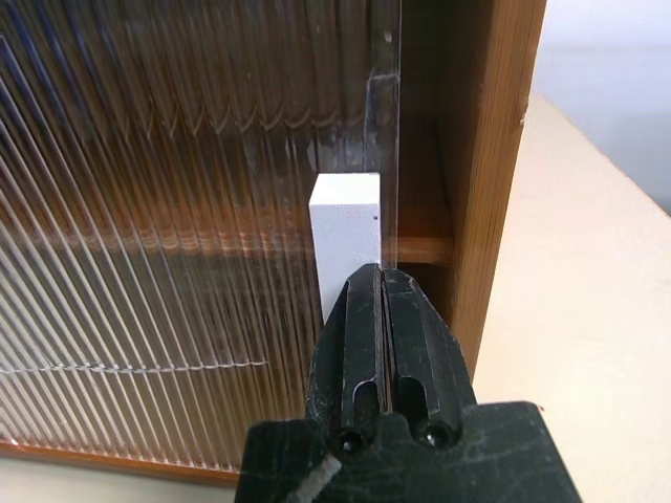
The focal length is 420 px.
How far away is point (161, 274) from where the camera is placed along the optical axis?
13.3 cm

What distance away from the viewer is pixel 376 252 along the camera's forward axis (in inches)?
4.04

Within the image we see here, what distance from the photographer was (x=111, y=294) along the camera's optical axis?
0.461 feet

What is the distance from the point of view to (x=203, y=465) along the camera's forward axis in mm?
188

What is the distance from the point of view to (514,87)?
100mm

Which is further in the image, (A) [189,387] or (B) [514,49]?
(A) [189,387]

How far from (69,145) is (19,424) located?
165 mm

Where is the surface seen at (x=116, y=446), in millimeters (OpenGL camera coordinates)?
(-97, -89, -187)

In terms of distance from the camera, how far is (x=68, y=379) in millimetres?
166

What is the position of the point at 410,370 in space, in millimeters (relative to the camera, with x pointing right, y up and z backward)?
(14, -20, -71)

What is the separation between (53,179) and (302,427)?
0.106m

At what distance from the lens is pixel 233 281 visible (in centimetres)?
13.1

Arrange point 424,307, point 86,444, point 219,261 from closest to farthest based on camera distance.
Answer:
point 424,307 < point 219,261 < point 86,444

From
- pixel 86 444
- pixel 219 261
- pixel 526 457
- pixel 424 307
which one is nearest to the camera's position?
pixel 526 457

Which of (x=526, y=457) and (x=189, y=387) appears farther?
(x=189, y=387)

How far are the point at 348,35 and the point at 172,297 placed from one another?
9.7 cm

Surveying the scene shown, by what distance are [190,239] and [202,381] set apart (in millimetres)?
63

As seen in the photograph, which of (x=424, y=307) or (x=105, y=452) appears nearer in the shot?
(x=424, y=307)

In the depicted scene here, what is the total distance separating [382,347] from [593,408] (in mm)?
215

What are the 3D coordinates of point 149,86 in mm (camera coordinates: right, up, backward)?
(-45, 42, -103)

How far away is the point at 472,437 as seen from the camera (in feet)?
0.194

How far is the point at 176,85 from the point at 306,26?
36 mm

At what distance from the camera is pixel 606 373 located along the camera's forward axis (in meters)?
0.250
